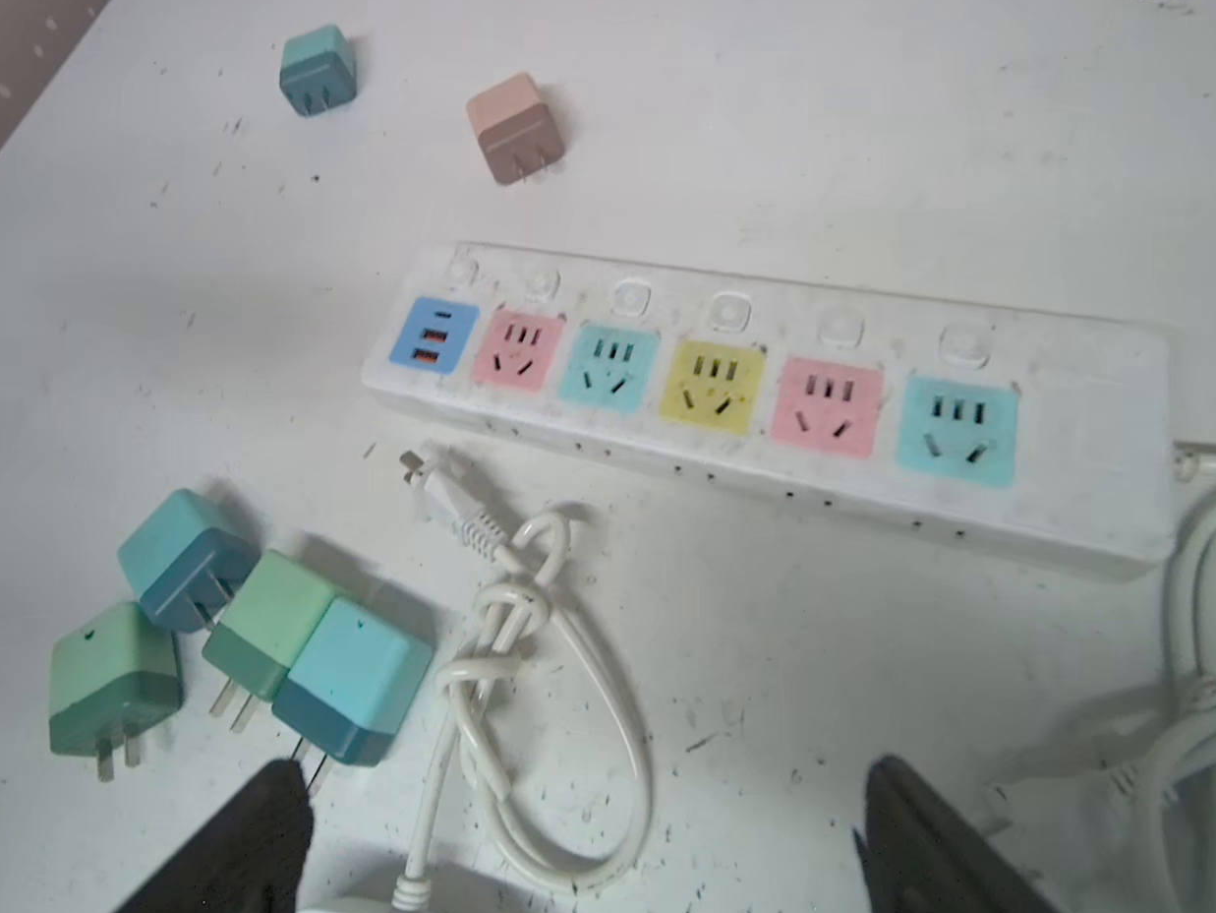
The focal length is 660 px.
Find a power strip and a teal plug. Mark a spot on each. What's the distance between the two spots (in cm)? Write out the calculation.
Power strip: pixel (964, 423), depth ~ 22.4 cm
Teal plug: pixel (342, 701), depth ~ 23.9 cm
Offset across the image ~ 23.5 cm
Depth offset = 23.9 - 22.4 = 1.5 cm
Distance = sqrt(offset across the image**2 + depth offset**2) = sqrt(23.5**2 + 1.5**2) = 23.5 cm
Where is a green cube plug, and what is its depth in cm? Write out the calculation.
Pixel: (112, 660)
Edges: (53, 648), (156, 723)
Size in pixels = sqrt((156 - 53)**2 + (723 - 648)**2) = 127 px
Physical size ~ 5.4 cm
Distance = focal length * physical size / size in pixels = 660 * 5.4 / 127 = 28.1 cm
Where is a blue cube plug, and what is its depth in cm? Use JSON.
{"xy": [185, 558], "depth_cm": 28.1}
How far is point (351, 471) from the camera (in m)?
0.31
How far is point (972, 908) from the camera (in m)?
0.07
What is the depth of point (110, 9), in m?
0.58
